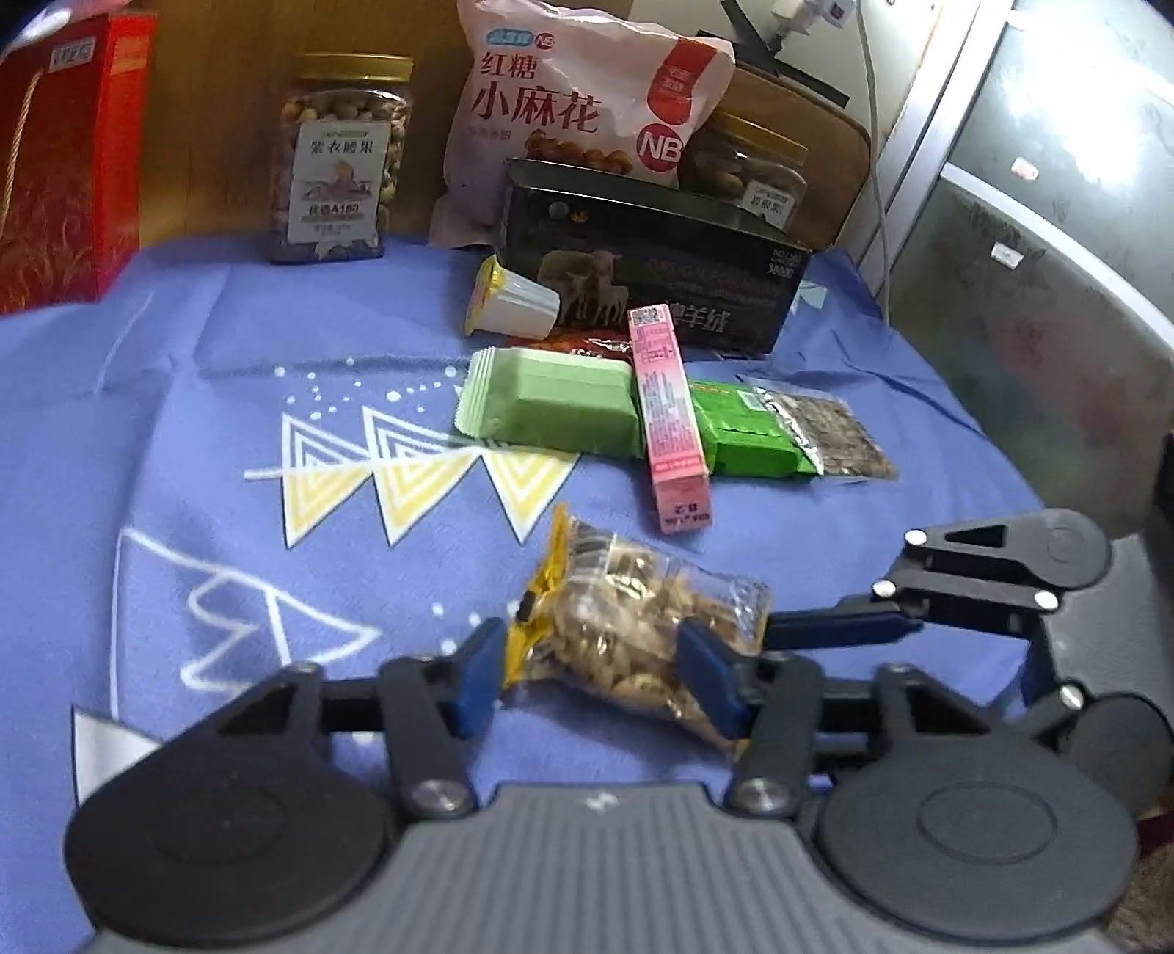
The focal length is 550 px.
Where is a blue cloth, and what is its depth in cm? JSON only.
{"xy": [152, 588], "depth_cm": 12.2}
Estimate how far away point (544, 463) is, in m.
0.225
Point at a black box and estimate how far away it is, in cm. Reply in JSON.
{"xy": [613, 243], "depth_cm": 29.2}
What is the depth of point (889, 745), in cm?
6.4
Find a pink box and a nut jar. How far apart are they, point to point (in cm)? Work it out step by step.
Pink box: at (670, 425), depth ≈ 22.7 cm
Nut jar: at (348, 104), depth ≈ 25.6 cm
Gap across the image ≈ 29.7 cm
Depth gap = 25.6 - 22.7 = 2.9 cm
Straight-line distance = sqrt(gap across the image^2 + depth gap^2) = sqrt(29.7^2 + 2.9^2) = 29.8 cm
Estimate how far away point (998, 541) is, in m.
0.166
